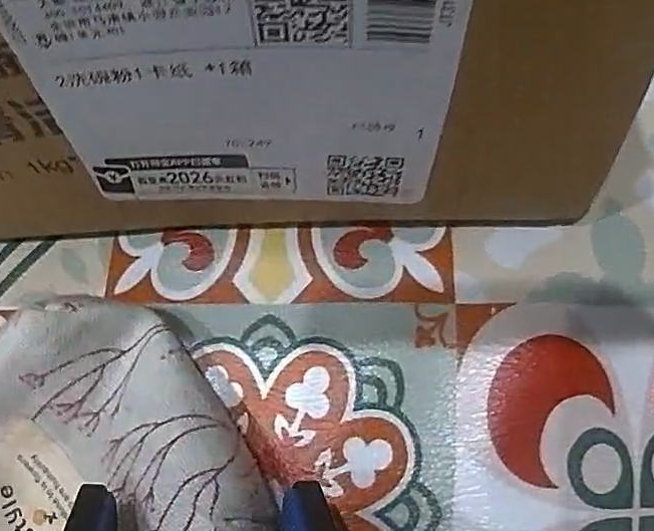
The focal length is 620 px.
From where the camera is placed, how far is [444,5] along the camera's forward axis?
86 millimetres

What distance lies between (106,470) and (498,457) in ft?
0.29

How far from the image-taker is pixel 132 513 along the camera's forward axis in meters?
0.12

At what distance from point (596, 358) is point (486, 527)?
0.156 ft

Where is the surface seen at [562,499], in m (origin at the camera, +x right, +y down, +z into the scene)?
(0.056, 0.051, 0.128)

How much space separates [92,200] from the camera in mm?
141

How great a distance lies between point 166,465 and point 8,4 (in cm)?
9.3

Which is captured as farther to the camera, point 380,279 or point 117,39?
point 380,279

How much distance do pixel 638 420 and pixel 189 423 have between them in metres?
0.10

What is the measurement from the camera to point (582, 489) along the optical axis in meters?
0.13

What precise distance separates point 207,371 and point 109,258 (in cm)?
4.4

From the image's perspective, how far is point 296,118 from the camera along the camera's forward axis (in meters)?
0.11

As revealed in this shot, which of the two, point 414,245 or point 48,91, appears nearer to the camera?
point 48,91

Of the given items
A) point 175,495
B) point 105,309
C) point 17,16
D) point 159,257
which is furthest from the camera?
point 159,257

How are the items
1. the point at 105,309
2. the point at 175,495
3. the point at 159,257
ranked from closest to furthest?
the point at 175,495
the point at 105,309
the point at 159,257

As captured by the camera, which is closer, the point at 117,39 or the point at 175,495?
the point at 117,39

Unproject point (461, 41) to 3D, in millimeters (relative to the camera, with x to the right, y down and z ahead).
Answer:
(22, -35, 92)

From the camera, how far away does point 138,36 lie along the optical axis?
91 mm

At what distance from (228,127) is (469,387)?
0.08 meters

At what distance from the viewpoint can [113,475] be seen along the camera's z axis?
0.12 metres

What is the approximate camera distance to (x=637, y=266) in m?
0.15

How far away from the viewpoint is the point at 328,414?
0.459ft

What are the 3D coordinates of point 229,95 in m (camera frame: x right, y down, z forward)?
(-0.016, -0.030, 0.106)
